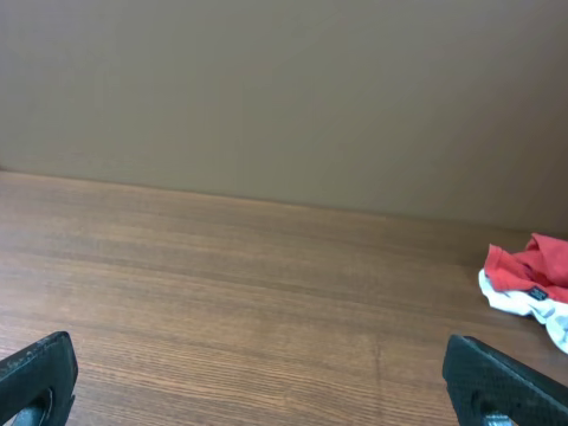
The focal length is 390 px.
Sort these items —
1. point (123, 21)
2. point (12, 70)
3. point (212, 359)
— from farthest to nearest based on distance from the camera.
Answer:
1. point (12, 70)
2. point (123, 21)
3. point (212, 359)

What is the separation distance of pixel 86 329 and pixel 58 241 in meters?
0.176

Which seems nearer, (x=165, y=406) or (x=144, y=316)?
(x=165, y=406)

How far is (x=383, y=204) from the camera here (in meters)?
0.624

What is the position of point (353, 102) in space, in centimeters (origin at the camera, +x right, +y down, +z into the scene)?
(9.9, -15.9, 55.5)

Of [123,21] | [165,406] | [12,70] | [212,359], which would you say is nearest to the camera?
[165,406]

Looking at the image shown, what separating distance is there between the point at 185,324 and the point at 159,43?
399 mm

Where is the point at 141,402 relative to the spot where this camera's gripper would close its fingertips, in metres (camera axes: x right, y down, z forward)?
(-0.103, 0.108, 0.188)

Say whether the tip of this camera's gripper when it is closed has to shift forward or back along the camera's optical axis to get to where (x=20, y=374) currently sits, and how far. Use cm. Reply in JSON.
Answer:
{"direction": "back", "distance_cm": 2.4}

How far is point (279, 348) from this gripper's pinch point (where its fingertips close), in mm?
268

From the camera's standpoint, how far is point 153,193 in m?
0.626

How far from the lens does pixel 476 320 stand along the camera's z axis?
41.2 cm

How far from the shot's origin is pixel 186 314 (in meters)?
0.376

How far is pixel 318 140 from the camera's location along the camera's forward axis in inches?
23.03

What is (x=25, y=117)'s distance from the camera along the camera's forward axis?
0.608 metres

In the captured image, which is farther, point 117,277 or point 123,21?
point 123,21

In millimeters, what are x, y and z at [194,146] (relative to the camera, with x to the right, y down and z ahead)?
(-142, -106, 605)

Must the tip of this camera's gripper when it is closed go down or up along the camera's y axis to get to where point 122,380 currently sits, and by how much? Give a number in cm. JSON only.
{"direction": "down", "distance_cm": 9.9}

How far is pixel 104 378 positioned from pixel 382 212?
1.537ft

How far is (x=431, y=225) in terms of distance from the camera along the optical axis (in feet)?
2.016

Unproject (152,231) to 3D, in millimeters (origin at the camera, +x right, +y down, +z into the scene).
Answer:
(-179, 25, 513)

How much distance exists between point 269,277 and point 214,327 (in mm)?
102

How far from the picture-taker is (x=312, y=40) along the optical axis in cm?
52.1

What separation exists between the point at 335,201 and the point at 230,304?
0.294 m

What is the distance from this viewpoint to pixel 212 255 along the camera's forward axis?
47.6 centimetres

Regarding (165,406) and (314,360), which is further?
(314,360)

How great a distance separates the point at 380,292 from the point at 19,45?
62.1 centimetres
